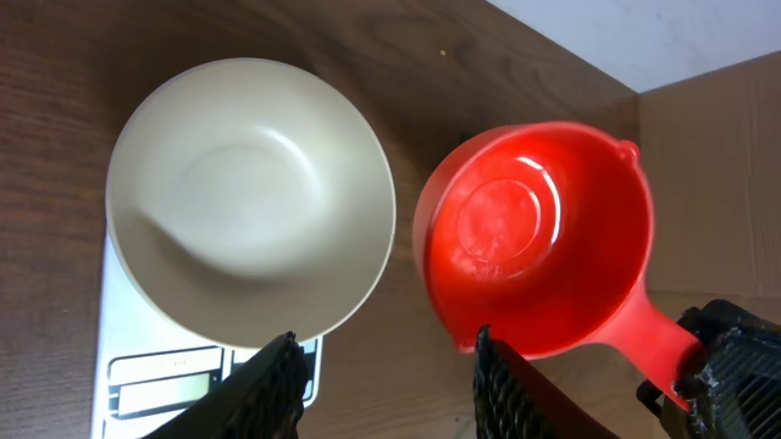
How far away does the cream-white bowl sit from the point where this was shot in millimeters? A rough figure will do. Digits only.
Answer: 282
For a two-finger grasp, how wide is the cream-white bowl in millimeters? A rough figure will do. Digits only.
Answer: 166
Camera-to-white scale range in millimeters? A rough figure will do. Digits only.
Answer: 258
